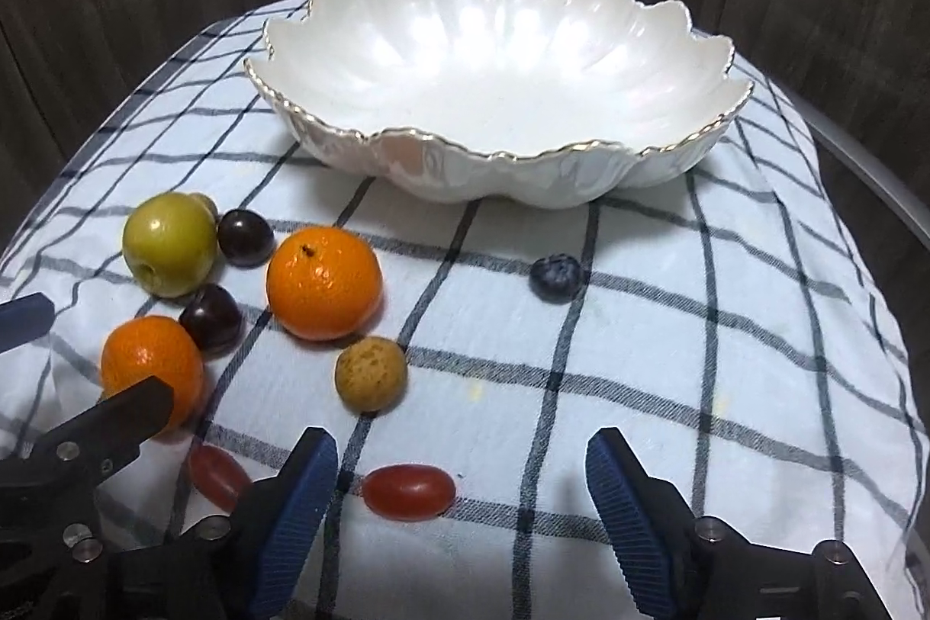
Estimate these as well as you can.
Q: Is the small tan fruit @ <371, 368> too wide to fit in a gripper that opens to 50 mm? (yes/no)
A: No.
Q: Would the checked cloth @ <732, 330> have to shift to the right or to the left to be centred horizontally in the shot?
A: Left.
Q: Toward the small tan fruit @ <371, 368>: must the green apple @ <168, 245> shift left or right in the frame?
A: Right.
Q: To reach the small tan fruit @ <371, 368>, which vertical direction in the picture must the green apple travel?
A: Down.
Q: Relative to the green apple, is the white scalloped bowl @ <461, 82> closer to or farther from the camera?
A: Farther.
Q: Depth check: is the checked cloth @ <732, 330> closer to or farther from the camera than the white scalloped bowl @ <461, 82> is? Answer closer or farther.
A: Closer.
